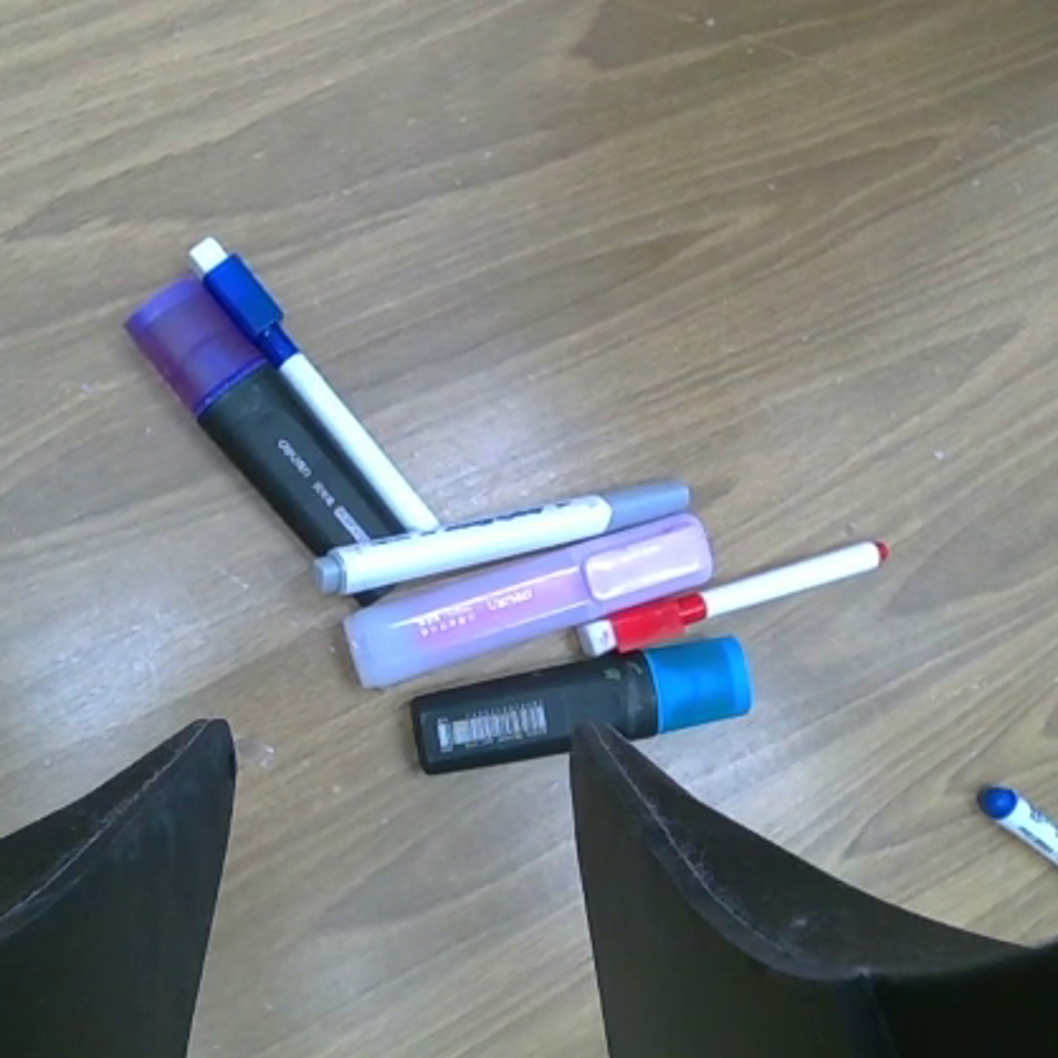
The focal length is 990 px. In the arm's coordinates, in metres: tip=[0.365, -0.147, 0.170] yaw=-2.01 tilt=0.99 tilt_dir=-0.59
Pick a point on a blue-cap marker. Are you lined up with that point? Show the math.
Blue-cap marker: at (229, 279)
Going straight down, the gripper lands at: (310, 733)
Error right in the picture ≈ -0.026 m
Error up in the picture ≈ 0.130 m
Picture right, in the arm's axes = (cos(yaw), sin(yaw)) = (cos(-2.01), sin(-2.01)) = (-0.425, -0.905)
Picture up, in the arm's axes = (-sin(yaw), cos(yaw)) = (0.905, -0.425)
Move = error right · picture right + error up · picture up = -0.026 · (-0.425, -0.905) + 0.130 · (0.905, -0.425) = (0.129, -0.032) m
Target = tip + move = (0.365, -0.147) + (0.129, -0.032) = (0.494, -0.179) m
Length of the move = √(0.129² + (-0.032)²) = 0.133 m
Lined up (within 0.02 m)? 0.133 ≥ 0.02, so no
